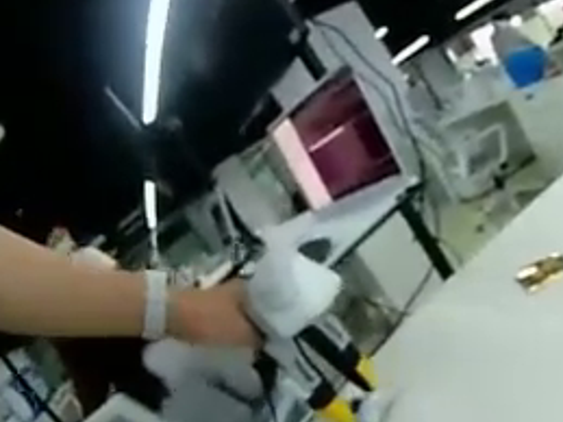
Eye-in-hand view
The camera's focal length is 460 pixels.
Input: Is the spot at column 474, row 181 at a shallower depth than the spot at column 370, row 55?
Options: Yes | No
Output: Yes
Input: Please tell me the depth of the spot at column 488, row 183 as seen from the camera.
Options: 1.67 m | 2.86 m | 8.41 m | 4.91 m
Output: 2.86 m
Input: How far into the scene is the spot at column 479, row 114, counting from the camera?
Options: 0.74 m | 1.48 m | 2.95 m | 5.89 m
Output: 2.95 m
